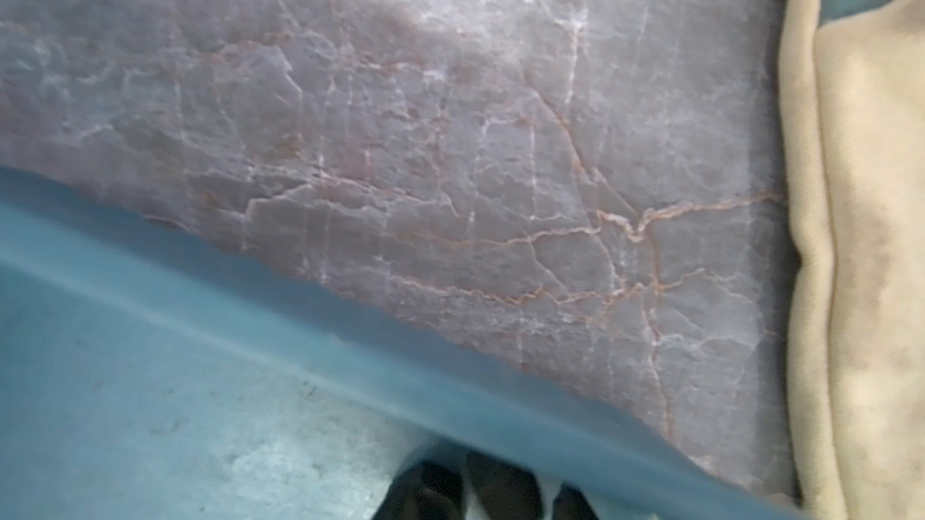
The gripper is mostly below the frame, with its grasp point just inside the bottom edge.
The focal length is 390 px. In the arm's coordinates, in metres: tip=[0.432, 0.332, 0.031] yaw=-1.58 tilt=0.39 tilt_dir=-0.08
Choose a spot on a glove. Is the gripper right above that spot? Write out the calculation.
Glove: pixel (912, 249)
Going straight down, the gripper lands at: (480, 499)
Gap right in the image ≈ 0.103 m
Gap up in the image ≈ 0.060 m
Image right, in the arm's axes = (cos(yaw), sin(yaw)) = (cos(-1.58), sin(-1.58)) = (-0.009, -1.000)
Image up, in the arm's axes = (-sin(yaw), cos(yaw)) = (1.000, -0.009)
Move = gap right * image right + gap up * image up = 0.103 * (-0.009, -1.000) + 0.060 * (1.000, -0.009) = (0.059, -0.104) m
Target = tip + move = (0.432, 0.332) + (0.059, -0.104) = (0.491, 0.228) m
Distance to move = sqrt(0.059^2 + (-0.104)^2) = 0.120 m
Lined up (within 0.02 m)? 0.120 >= 0.02, so no
